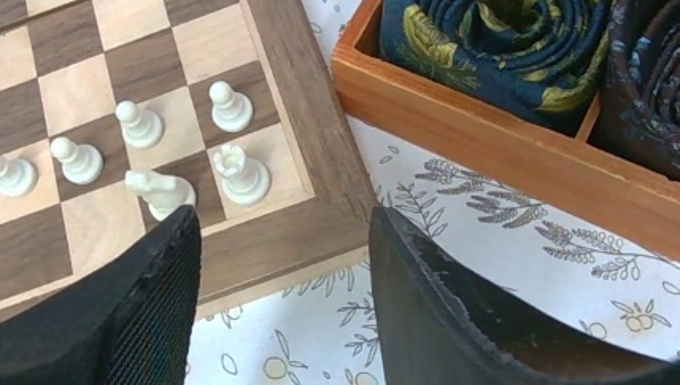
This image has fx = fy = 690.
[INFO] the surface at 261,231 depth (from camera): 25.0 cm.
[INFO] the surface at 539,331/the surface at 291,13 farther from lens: The surface at 291,13.
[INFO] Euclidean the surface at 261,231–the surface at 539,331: 17.5 cm.
